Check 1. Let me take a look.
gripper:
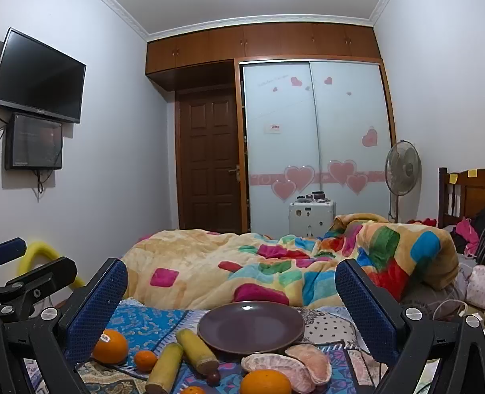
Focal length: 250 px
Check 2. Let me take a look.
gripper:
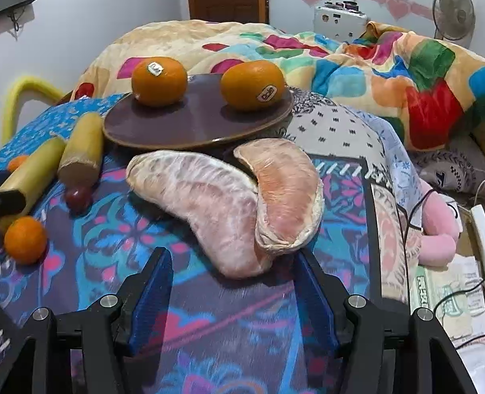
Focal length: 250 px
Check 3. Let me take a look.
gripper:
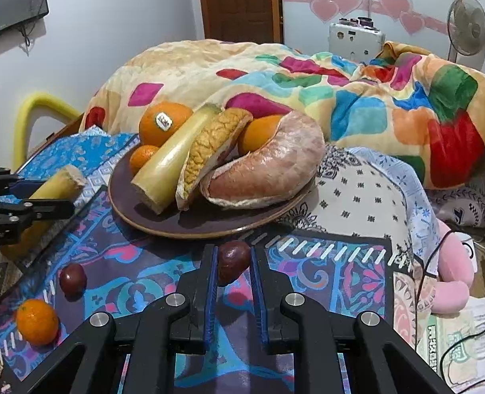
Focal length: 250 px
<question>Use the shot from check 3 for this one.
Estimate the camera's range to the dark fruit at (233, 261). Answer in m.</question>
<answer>Approximately 0.12m.</answer>
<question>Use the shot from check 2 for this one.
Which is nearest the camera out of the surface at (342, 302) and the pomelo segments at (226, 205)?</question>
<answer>Should be the surface at (342, 302).</answer>
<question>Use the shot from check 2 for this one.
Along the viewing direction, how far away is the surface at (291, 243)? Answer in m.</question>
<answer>Roughly 0.11m.</answer>
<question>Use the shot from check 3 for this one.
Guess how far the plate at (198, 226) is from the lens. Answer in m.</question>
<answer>Somewhere near 0.17m.</answer>
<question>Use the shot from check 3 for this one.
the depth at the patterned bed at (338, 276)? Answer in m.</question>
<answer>Roughly 0.15m.</answer>
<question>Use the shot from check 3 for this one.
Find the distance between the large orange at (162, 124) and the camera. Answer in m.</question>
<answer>Estimated at 0.22m.</answer>
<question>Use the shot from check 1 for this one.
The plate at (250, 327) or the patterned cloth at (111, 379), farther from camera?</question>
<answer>My answer is the plate.</answer>
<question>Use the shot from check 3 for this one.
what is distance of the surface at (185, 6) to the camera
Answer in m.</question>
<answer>That's 1.94m.</answer>
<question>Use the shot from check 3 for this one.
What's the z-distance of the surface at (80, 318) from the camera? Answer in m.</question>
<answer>Looks like 0.12m.</answer>
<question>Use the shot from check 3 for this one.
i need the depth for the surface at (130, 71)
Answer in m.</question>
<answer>Its depth is about 0.63m.</answer>
